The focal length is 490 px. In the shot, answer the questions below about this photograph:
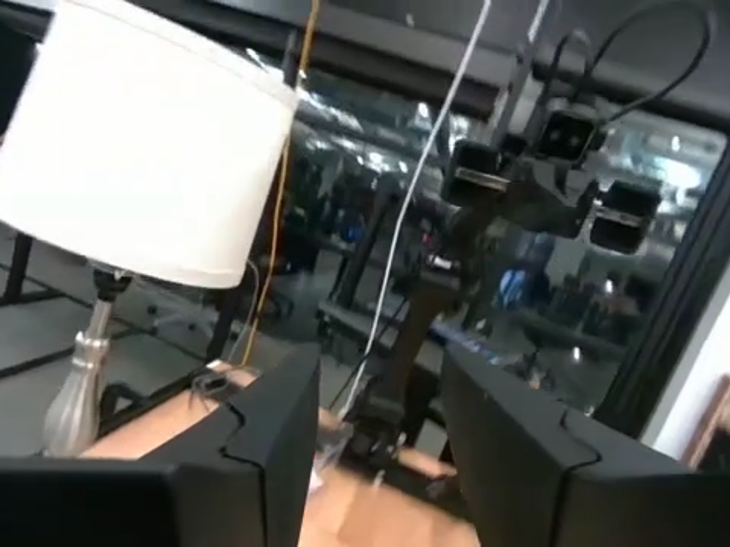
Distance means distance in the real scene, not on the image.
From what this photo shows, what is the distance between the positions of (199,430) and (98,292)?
50.7cm

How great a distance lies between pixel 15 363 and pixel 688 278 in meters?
2.555

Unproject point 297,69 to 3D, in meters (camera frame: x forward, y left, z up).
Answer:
(3.376, 0.472, 1.410)

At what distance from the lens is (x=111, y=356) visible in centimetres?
256.4

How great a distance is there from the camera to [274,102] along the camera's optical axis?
459 millimetres

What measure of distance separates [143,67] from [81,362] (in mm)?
312

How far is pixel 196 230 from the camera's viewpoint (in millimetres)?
439

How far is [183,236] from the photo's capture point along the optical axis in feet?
1.413

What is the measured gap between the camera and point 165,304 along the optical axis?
340.6 cm

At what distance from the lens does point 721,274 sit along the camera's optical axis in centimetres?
334.6

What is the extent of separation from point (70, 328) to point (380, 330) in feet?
7.075

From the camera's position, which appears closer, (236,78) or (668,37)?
(236,78)

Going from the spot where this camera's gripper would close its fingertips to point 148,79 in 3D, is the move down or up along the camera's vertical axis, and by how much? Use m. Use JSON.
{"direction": "up", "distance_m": 0.176}

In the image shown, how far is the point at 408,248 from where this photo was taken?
148.8cm

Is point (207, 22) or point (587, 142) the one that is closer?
point (587, 142)

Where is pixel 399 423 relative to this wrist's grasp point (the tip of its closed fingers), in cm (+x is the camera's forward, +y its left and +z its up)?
(79.4, -5.8, -25.4)

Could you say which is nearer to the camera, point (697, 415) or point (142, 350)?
point (142, 350)

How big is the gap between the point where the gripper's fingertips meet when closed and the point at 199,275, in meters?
0.377

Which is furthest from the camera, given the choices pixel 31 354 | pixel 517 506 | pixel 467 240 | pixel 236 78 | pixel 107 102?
pixel 31 354

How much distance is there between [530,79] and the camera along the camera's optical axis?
339.8 cm

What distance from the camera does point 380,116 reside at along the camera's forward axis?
3.661 meters

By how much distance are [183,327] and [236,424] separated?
3.384 meters

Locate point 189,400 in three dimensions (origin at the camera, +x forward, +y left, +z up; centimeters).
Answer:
(91.9, 33.7, -24.3)

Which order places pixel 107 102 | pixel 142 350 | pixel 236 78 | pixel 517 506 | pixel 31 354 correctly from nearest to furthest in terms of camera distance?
pixel 517 506, pixel 107 102, pixel 236 78, pixel 31 354, pixel 142 350

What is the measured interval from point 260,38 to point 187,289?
5.923ft

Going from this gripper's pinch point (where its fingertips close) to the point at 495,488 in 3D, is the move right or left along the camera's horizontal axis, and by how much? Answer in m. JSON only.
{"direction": "right", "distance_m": 0.018}

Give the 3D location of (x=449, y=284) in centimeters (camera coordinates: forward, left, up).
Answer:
(79.9, -13.3, -1.8)
